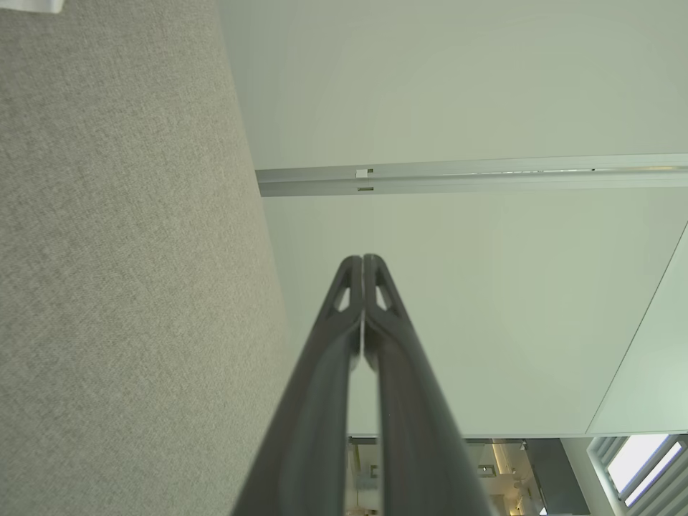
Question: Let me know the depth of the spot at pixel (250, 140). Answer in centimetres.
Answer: 73.2 cm.

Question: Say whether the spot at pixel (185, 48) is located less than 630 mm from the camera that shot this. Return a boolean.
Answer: True

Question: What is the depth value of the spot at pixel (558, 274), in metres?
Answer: 0.889 m.

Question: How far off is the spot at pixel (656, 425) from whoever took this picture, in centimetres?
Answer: 123.7 cm.

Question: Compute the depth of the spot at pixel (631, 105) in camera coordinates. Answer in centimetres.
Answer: 64.3 cm.

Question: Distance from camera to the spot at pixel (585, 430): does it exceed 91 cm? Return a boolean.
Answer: True

